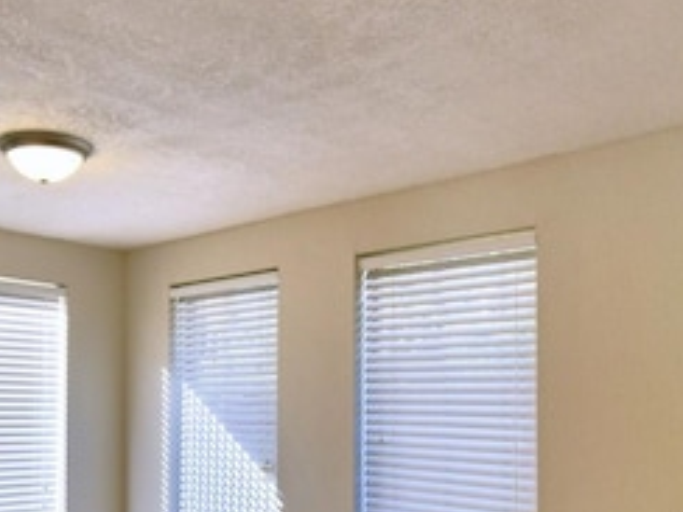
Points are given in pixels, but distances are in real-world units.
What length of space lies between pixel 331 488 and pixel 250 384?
2.48ft

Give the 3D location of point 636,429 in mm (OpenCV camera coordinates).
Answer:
(985, 613, 3012)

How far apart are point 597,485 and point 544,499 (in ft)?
0.67

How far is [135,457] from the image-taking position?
183 inches

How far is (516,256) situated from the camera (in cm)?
345

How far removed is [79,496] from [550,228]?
288 cm

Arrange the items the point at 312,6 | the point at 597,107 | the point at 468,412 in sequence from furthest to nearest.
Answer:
the point at 468,412 → the point at 597,107 → the point at 312,6

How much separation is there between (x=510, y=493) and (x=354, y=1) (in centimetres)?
203

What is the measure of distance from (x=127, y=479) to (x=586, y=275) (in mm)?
2845

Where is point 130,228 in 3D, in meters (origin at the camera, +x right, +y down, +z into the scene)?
(-1.13, -0.15, 4.33)

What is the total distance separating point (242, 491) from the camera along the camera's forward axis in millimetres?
4171

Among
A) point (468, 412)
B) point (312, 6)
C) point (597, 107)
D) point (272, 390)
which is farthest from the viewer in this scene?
point (272, 390)

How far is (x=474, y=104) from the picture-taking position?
9.26 feet

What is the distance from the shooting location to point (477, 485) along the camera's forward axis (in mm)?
3391

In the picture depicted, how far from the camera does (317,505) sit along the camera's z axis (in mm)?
3805

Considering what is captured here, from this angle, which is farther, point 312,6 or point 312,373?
point 312,373

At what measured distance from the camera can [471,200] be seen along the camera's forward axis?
3578 mm

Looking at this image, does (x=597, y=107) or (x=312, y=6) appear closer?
(x=312, y=6)

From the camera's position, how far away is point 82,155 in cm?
303

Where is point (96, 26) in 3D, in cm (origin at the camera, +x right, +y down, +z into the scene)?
(-63, -58, 214)

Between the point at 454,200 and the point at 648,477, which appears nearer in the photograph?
the point at 648,477

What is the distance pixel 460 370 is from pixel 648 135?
1.07 meters

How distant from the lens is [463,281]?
3.59m
